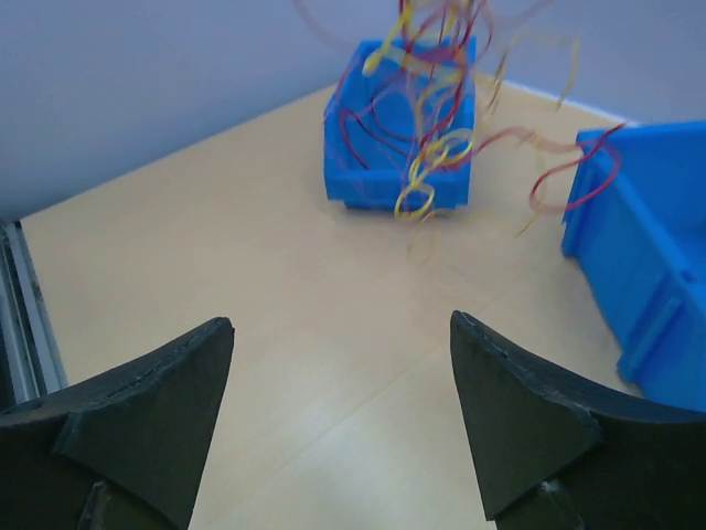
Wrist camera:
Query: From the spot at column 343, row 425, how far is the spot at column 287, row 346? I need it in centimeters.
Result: 8.8 centimeters
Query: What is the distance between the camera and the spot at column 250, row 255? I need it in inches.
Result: 18.1 inches
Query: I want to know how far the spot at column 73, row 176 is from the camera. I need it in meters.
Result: 0.634 meters
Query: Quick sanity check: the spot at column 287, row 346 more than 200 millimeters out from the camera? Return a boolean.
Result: True
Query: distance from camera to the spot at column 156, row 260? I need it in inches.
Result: 18.6 inches
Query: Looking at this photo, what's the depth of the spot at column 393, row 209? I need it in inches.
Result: 19.1 inches
